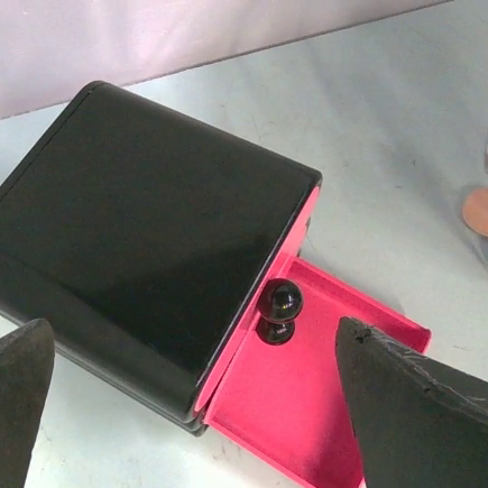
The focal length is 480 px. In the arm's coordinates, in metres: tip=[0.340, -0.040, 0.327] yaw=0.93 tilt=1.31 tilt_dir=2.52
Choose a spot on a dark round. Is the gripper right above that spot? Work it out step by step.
Dark round: pixel (281, 297)
Going straight down, the gripper lands at: (220, 432)
Gap right in the image ≈ 0.045 m
Gap up in the image ≈ 0.070 m
Image right, in the arm's axes = (cos(yaw), sin(yaw)) = (cos(0.93), sin(0.93)) = (0.598, 0.802)
Image up, in the arm's axes = (-sin(yaw), cos(yaw)) = (-0.802, 0.598)
Move = gap right × image right + gap up × image up = 0.045 × (0.598, 0.802) + 0.070 × (-0.802, 0.598) = (-0.029, 0.078) m
Target = tip + move = (0.340, -0.040) + (-0.029, 0.078) = (0.311, 0.038) m
Length of the move = √((-0.029)² + 0.078²) = 0.083 m
Lined up (within 0.02 m)? 0.083 ≥ 0.02, so no
